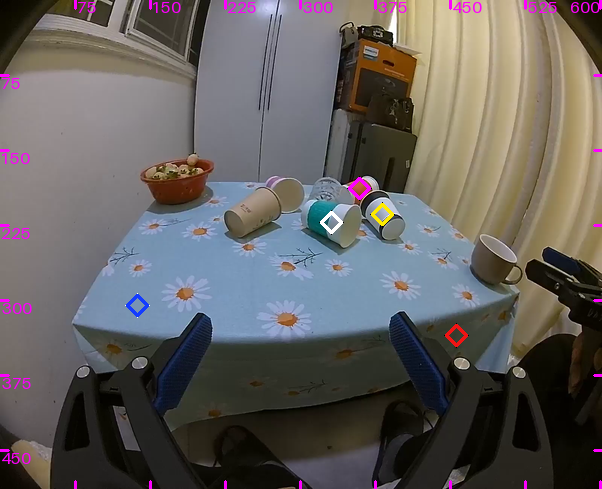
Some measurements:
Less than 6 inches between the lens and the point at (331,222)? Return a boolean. False
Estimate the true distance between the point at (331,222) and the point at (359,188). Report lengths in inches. 8.4 inches
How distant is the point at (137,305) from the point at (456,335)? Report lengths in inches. 19.5 inches
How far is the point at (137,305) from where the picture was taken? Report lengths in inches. 9.2 inches
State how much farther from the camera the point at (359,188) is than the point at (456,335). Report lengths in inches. 8.2 inches
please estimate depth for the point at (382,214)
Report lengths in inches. 17.0 inches
